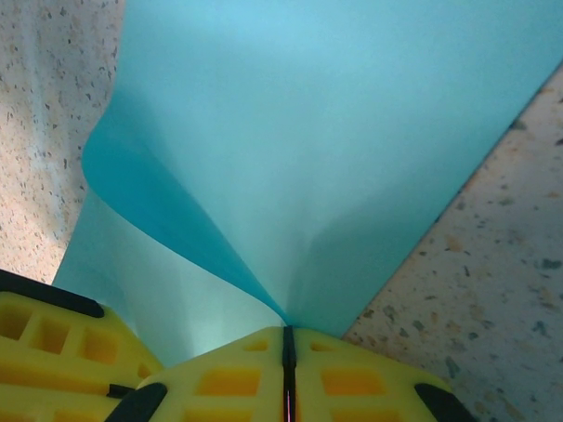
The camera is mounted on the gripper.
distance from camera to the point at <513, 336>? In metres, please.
The point at <513, 336> sits about 0.062 m away.
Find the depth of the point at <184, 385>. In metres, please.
I'd say 0.063 m.
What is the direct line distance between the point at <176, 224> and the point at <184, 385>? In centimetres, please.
About 5.5 cm, straight-line.
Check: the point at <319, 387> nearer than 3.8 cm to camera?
No.
